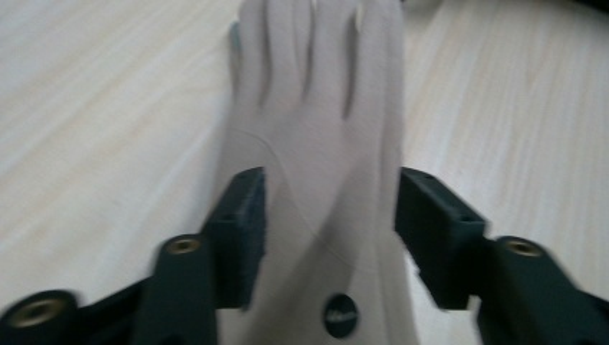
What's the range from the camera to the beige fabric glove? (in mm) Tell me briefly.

Looking through the camera, the beige fabric glove is about 177 millimetres away.

